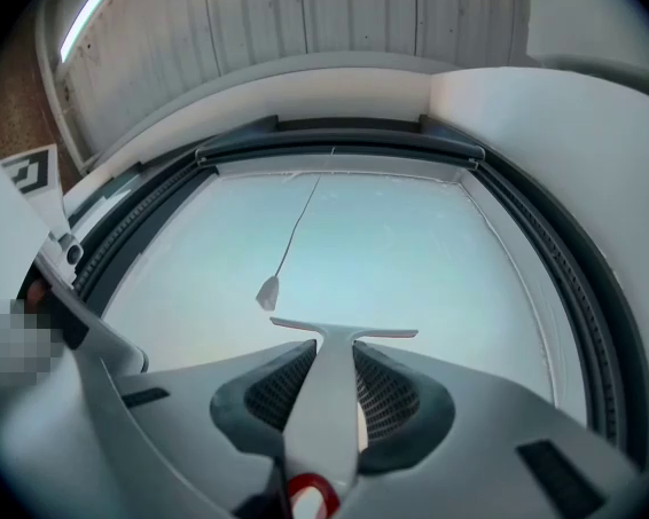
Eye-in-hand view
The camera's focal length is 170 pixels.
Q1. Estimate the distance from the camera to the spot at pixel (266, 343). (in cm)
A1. About 16.7 cm

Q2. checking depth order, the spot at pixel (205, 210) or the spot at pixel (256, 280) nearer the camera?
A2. The spot at pixel (256, 280)

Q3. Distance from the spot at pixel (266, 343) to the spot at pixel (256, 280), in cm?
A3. About 10.2 cm

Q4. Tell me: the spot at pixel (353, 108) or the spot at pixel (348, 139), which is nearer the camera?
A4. The spot at pixel (348, 139)

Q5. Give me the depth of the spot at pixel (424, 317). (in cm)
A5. About 18.3 cm

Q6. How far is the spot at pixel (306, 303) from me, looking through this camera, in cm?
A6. About 21.3 cm

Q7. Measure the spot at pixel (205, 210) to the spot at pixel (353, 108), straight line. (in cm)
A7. About 97.1 cm

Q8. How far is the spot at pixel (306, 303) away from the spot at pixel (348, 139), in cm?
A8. About 37.9 cm

